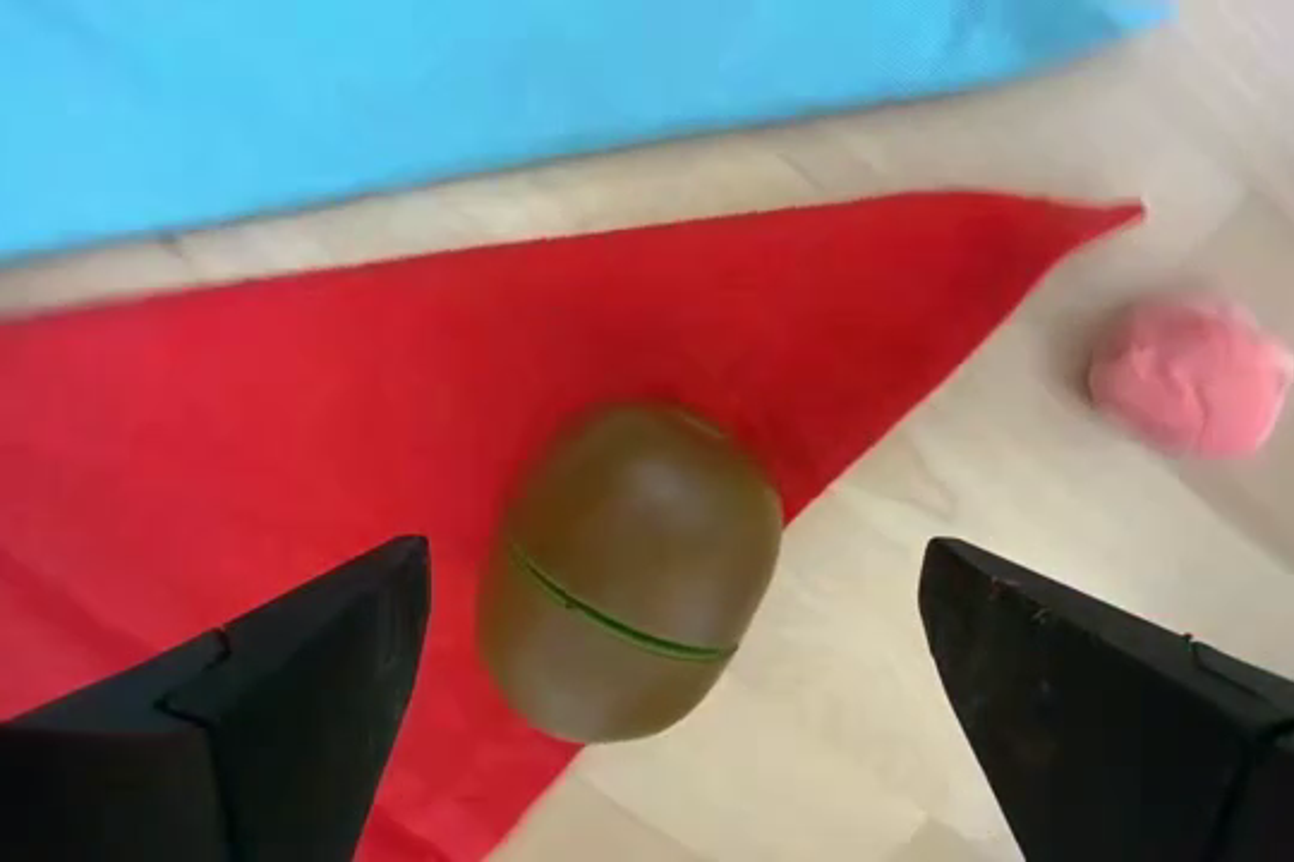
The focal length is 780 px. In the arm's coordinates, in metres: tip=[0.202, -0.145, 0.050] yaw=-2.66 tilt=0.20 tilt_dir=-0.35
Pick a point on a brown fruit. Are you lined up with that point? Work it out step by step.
Brown fruit: pixel (629, 571)
Going straight down, the gripper lands at: (687, 543)
Offset right in the picture ≈ -0.009 m
Offset up in the picture ≈ -0.004 m
Picture right, in the arm's axes = (cos(yaw), sin(yaw)) = (cos(-2.66), sin(-2.66)) = (-0.886, -0.463)
Picture up, in the arm's axes = (-sin(yaw), cos(yaw)) = (0.463, -0.886)
Move = offset right · picture right + offset up · picture up = -0.009 · (-0.886, -0.463) + (-0.004) · (0.463, -0.886) = (0.006, 0.008) m
Target = tip + move = (0.202, -0.145) + (0.006, 0.008) = (0.208, -0.137) m
Distance to move = √(0.006² + 0.008²) = 0.010 m
Lined up (within 0.02 m)? 0.010 < 0.02, so yes
